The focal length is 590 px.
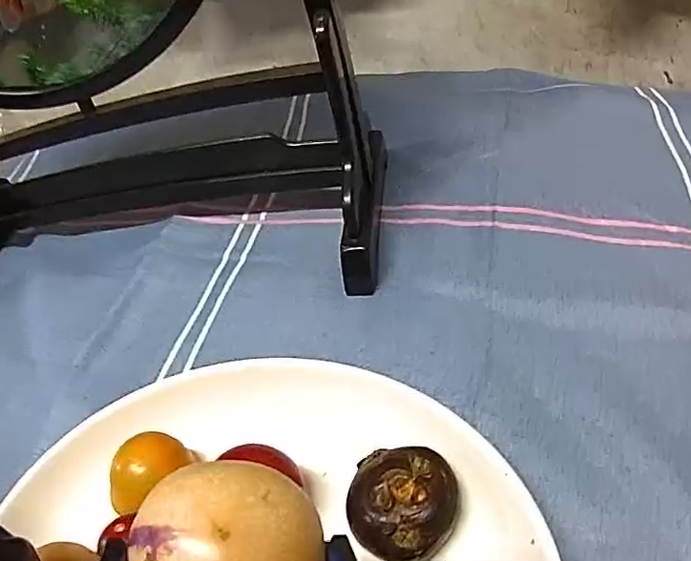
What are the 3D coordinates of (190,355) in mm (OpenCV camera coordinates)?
(-88, 42, 323)

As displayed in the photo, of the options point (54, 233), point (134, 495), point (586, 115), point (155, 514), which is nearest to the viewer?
point (155, 514)

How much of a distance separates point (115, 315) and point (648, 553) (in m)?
0.325

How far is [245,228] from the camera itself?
40.5 cm

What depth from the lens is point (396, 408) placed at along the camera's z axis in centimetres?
23.6

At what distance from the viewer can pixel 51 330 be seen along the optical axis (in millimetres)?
356

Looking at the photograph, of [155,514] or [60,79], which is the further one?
[60,79]

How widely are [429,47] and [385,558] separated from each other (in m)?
0.912

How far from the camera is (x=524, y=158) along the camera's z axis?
1.269 feet

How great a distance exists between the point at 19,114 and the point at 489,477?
1340 millimetres

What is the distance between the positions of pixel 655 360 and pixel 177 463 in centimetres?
22.8

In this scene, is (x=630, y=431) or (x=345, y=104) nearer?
(x=630, y=431)

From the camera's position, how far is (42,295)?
0.388 m

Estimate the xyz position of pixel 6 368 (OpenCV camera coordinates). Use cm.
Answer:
(-22.3, 5.2, 33.8)

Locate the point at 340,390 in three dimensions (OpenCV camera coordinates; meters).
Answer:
(-0.002, 0.047, 0.248)

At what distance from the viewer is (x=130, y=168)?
397 mm

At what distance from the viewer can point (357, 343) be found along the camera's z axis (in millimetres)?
312

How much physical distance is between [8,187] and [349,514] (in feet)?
1.268

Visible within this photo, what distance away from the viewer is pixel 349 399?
0.246m

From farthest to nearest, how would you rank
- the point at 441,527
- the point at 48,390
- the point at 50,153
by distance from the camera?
the point at 50,153
the point at 48,390
the point at 441,527

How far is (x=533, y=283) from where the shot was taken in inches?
12.12

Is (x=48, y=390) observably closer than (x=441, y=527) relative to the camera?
No

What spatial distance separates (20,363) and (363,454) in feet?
0.796
